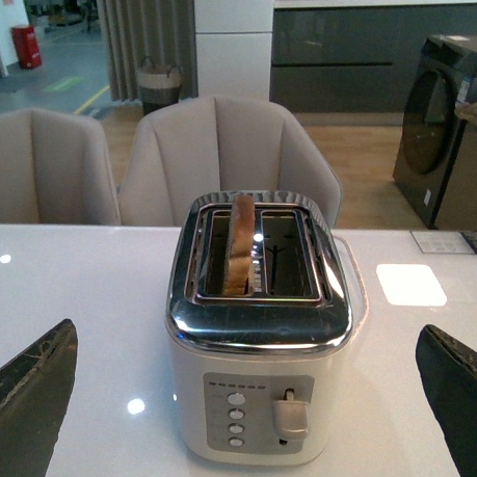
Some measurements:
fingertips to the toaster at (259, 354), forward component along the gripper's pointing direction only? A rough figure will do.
143 millimetres
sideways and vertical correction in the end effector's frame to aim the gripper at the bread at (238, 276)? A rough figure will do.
right: 14 millimetres, then down: 134 millimetres
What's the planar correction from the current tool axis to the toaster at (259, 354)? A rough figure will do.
right: 26 millimetres, then down: 148 millimetres
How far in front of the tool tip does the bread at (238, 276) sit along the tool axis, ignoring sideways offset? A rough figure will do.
221 millimetres
